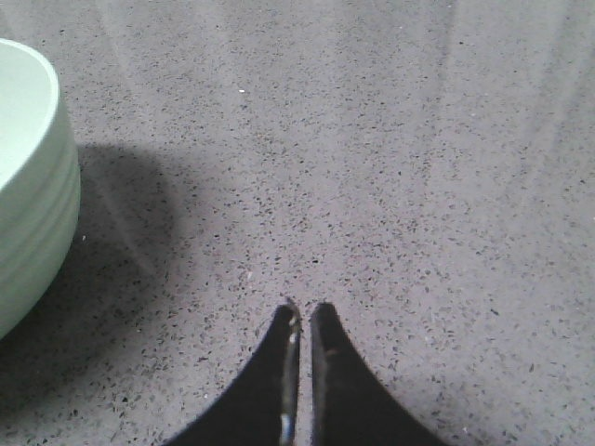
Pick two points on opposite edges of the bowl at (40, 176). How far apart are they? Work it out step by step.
Physical size ~ 11.4 cm
Edge pixels: (39, 53), (39, 297)
Size in the image = 297 - 53 = 244 px
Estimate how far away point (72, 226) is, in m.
0.212
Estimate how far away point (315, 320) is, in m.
0.104
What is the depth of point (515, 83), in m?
0.346
